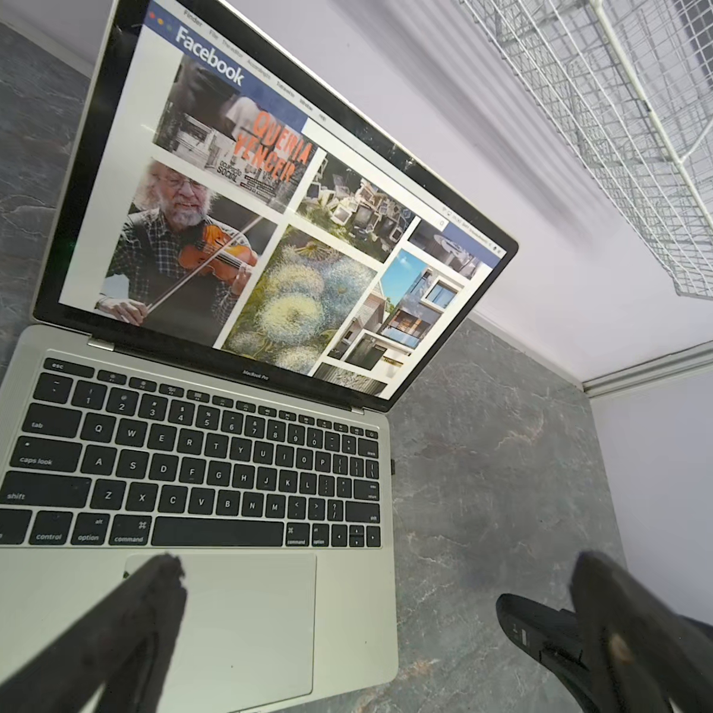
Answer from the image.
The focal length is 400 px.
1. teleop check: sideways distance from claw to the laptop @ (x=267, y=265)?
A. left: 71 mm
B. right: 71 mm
A.
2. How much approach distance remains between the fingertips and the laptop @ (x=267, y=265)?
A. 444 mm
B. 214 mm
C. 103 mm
B.
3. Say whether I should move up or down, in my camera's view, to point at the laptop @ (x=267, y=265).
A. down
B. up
B.
